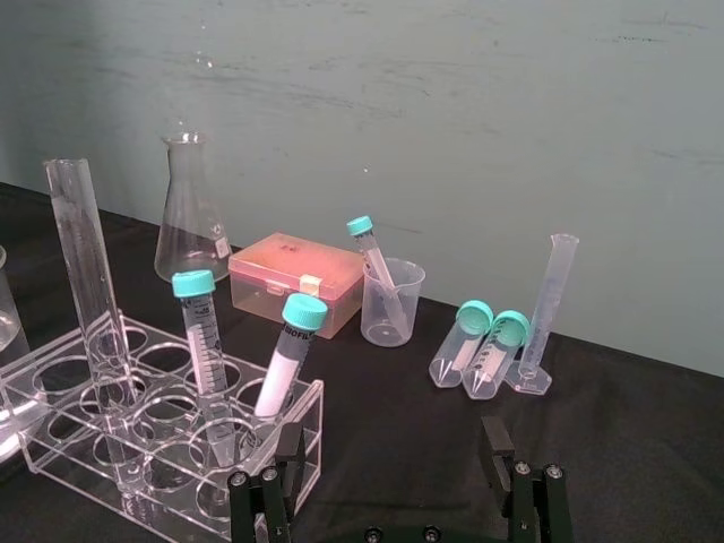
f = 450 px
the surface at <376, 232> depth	31.5 in.
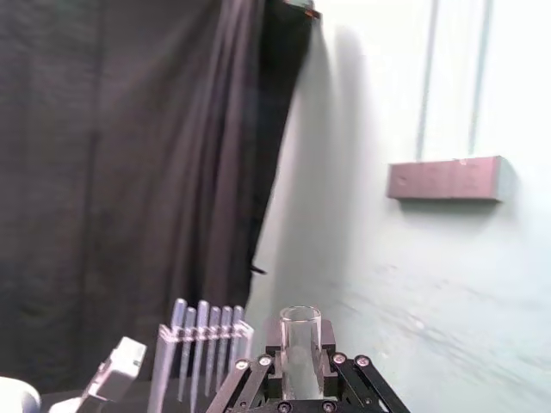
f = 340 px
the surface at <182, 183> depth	46.0 in.
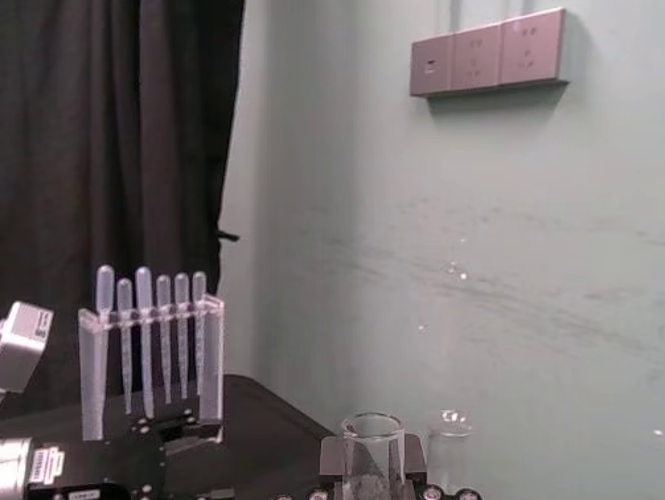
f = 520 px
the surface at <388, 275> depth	40.1 in.
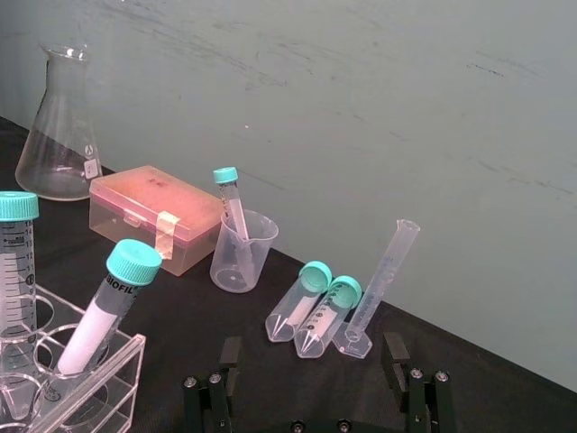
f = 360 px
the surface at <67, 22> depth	29.7 in.
